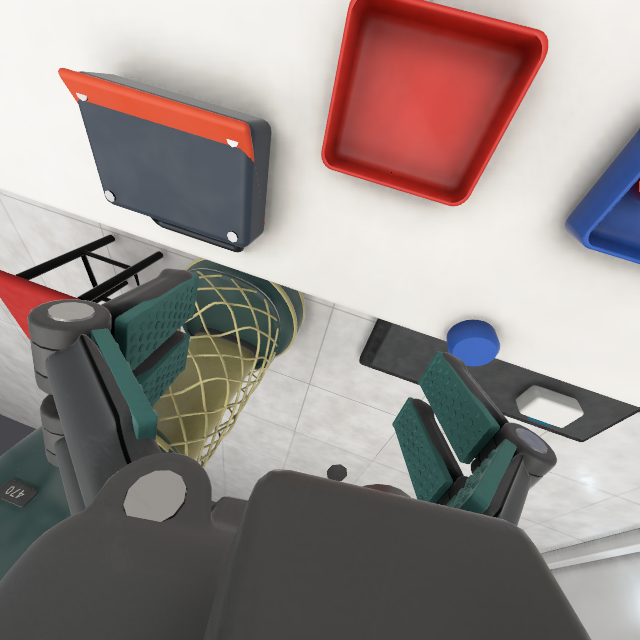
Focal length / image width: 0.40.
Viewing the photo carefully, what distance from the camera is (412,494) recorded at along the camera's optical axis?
7.019 ft

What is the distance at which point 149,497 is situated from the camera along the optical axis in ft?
0.134

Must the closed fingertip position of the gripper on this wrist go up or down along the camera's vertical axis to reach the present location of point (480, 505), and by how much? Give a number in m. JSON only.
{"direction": "down", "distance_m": 0.023}

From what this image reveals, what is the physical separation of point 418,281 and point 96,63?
13.53 inches

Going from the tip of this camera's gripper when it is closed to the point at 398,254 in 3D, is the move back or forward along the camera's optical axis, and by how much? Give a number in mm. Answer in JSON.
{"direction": "forward", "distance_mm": 131}

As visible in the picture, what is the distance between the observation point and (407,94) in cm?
19.2

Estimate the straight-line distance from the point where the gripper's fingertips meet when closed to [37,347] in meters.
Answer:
0.093

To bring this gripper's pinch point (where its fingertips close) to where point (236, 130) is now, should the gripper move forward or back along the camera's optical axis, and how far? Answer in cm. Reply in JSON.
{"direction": "forward", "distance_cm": 5.6}

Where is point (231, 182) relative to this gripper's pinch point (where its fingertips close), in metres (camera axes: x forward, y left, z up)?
(0.085, 0.065, 0.129)

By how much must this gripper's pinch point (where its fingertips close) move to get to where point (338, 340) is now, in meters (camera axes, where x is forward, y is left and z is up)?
(1.241, -0.098, -0.083)

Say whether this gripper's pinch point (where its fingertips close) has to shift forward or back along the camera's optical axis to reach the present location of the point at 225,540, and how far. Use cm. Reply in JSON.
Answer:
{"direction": "back", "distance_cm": 9.6}

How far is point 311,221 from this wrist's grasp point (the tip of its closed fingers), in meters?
0.177

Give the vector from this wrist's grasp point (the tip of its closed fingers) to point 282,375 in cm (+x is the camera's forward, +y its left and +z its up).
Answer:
(153.5, 22.1, -31.7)

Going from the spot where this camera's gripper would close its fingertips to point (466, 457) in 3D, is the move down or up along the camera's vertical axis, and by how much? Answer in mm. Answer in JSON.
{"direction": "down", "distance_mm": 30}

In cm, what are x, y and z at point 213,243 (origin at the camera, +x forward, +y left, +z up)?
(30.3, 11.7, 8.4)

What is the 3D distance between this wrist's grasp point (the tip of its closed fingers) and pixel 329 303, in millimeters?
1125

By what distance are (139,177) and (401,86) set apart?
222mm

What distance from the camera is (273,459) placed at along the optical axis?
2.434 metres

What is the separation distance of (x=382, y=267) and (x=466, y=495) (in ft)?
0.766

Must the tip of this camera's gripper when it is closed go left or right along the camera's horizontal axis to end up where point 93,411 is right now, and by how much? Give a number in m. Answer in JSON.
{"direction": "left", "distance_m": 0.039}
